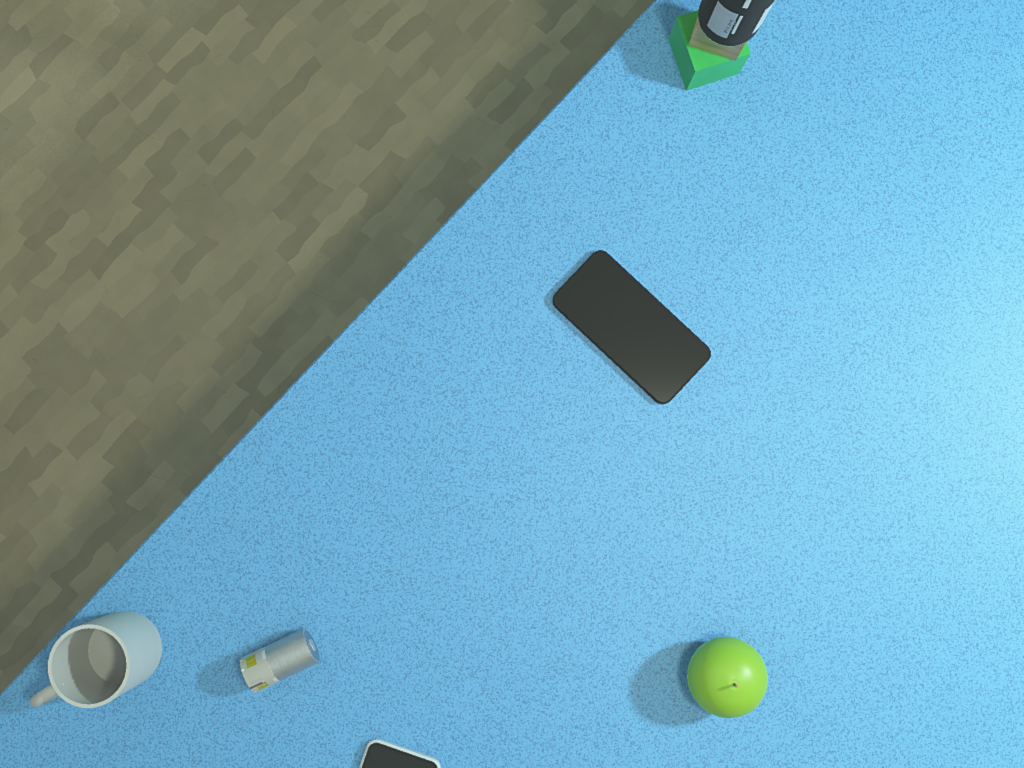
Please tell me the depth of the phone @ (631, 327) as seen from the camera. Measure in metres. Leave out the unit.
1.000
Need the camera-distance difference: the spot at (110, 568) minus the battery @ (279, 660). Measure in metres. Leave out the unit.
0.687
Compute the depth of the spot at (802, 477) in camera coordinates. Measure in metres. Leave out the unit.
0.999
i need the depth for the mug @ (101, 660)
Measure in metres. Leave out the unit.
0.985
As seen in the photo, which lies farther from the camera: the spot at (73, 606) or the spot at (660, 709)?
spot at (73, 606)
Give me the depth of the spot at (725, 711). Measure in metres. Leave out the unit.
0.932
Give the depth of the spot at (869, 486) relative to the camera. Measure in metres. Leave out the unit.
0.999
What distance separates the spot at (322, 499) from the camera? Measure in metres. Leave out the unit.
0.998
